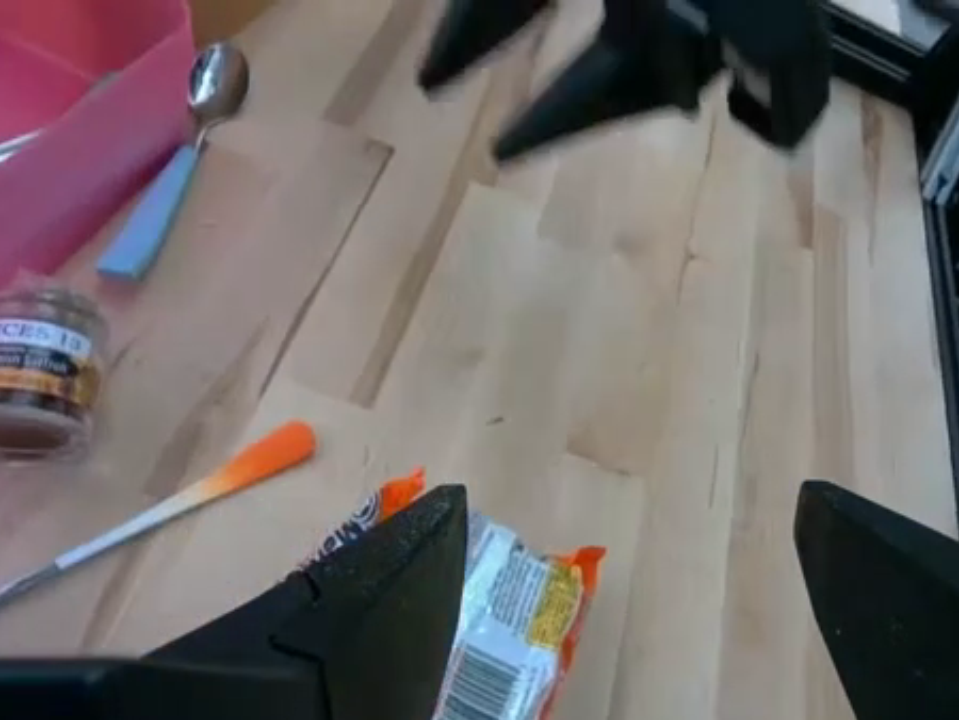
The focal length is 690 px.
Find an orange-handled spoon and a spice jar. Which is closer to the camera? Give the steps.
Orange-handled spoon: at (207, 491), depth ≈ 26.2 cm
Spice jar: at (24, 371), depth ≈ 22.6 cm
Compare the depths: 22.6 < 26.2
Answer: spice jar
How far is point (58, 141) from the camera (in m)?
0.252
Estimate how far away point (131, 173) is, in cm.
30.1
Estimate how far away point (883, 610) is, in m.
0.081
